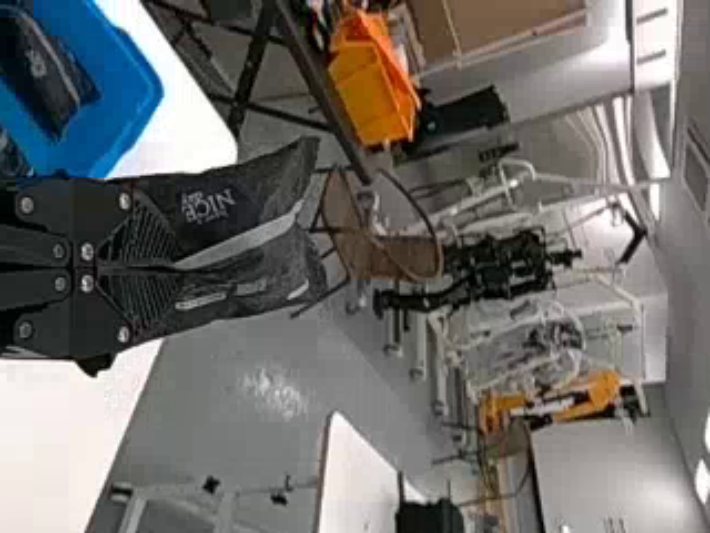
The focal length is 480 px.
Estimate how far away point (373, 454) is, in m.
1.211
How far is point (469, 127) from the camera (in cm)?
476.8
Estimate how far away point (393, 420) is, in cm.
336.7
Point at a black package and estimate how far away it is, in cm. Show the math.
Location: (34, 61)
Edges: (9, 84), (60, 42)
Size in pixels = √((60 − 9)² + (84 − 42)²) = 66 px
Actual size ≈ 6.0 cm
Distance = focal length × actual size / size in pixels = 480 × 6.0 / 66 = 43.6 cm
